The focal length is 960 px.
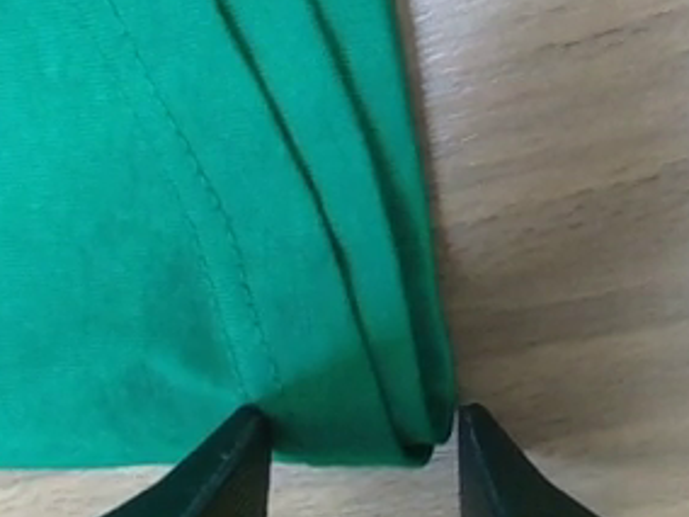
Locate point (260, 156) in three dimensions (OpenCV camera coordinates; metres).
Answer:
(-0.012, -0.015, 0.139)

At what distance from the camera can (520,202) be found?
0.13 m

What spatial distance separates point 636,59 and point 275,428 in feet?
0.26

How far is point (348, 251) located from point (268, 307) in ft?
0.05

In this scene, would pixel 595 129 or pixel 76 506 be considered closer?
pixel 595 129

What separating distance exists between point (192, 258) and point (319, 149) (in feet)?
0.09

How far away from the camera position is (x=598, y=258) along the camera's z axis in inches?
5.25

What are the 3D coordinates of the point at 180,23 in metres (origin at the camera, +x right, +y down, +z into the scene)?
(-0.022, -0.032, 0.134)

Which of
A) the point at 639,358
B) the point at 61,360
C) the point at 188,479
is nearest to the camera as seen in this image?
the point at 188,479

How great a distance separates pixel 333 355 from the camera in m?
0.15

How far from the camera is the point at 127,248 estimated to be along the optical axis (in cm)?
15.1

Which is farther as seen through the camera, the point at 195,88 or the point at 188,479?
the point at 195,88

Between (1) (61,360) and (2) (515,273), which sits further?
(1) (61,360)

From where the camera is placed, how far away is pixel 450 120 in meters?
0.13

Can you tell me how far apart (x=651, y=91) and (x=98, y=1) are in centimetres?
7.7

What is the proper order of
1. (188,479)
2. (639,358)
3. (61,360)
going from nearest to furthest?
1. (188,479)
2. (639,358)
3. (61,360)

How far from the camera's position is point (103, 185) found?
5.86 inches

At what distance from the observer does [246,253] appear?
0.14m

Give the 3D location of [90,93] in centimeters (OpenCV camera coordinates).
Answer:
(-3.7, -2.4, 14.3)

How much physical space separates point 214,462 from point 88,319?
0.160 feet

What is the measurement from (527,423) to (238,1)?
76 millimetres

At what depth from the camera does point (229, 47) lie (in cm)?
13.4

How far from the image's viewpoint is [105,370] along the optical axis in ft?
0.53
